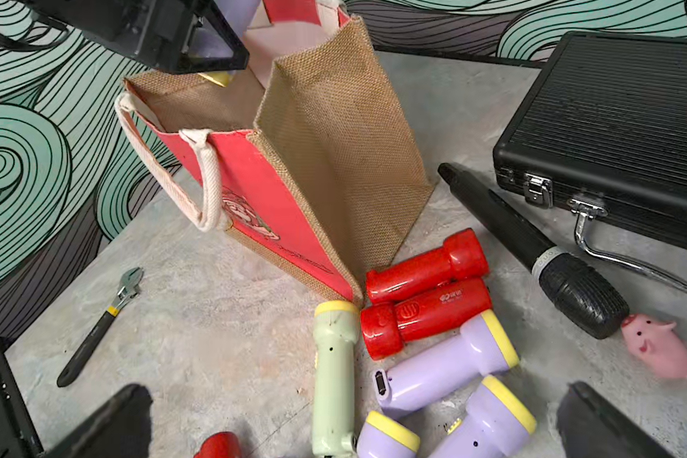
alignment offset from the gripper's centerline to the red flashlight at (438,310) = 8.4cm to the right; 18.8cm down.
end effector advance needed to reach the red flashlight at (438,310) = 22.6cm.
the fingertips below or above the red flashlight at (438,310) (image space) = Below.
